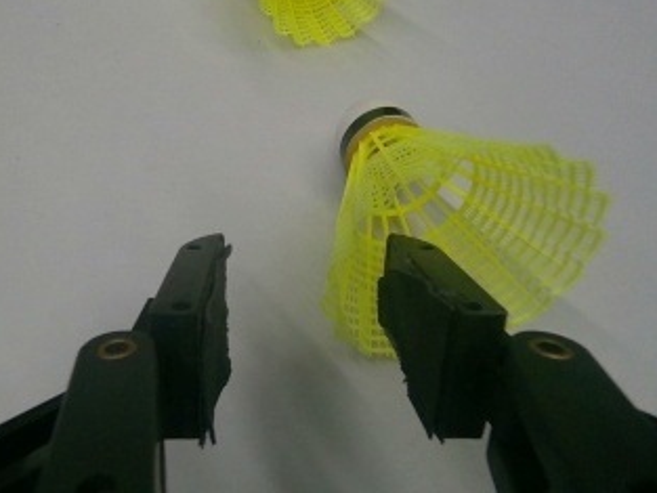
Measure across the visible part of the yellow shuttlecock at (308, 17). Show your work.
Real span ≈ 4.5 cm
Edges: (271, 17), (372, 17)
Span in pixels = 372 − 271 = 101 px
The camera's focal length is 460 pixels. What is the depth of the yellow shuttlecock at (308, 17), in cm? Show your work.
Distance = focal length × real span / span in pixels = 460 × 4.5 / 101 = 20.5 cm
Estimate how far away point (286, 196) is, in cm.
15.5
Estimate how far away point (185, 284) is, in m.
0.08
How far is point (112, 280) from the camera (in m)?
0.14
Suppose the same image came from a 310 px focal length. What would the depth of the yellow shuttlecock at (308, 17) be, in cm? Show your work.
Distance = focal length × real span / span in pixels = 310 × 4.5 / 101 = 13.8 cm
